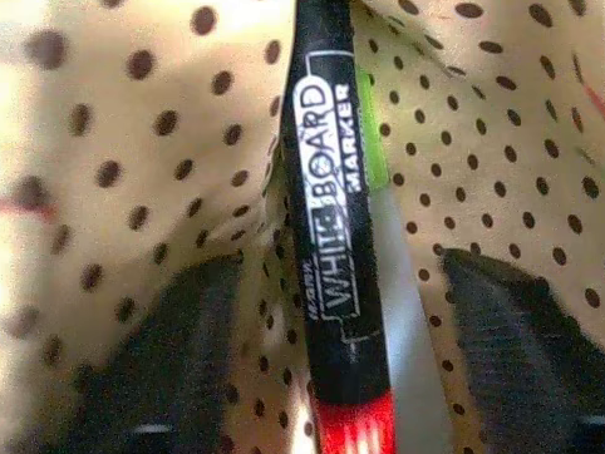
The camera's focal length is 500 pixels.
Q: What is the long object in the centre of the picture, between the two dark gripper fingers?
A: A whiteboard marker
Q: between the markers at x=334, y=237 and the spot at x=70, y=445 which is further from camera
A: The markers at x=334, y=237
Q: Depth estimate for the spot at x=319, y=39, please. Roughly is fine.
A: 10cm
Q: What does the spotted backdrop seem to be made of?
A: Fabric
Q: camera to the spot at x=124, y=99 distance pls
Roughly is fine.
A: 7cm
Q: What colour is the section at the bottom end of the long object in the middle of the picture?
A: Red
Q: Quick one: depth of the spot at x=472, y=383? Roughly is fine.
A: 9cm
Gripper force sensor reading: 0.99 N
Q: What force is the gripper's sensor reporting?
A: The gripper's force sensor reports 0.99 N.
